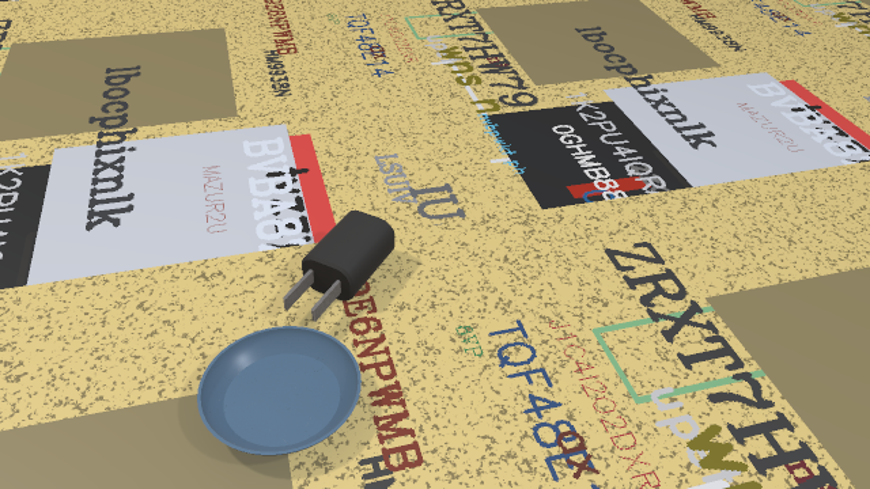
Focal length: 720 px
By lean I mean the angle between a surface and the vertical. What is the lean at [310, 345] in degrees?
48°
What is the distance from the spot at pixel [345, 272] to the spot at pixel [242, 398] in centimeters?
6 centimetres
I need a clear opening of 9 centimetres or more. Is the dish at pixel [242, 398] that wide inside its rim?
no
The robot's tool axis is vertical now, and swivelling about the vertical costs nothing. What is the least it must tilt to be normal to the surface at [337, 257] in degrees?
2°
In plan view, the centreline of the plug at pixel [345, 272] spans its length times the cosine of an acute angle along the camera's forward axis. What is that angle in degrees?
24°
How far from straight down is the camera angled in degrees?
50°
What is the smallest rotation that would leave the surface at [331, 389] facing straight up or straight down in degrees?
0°
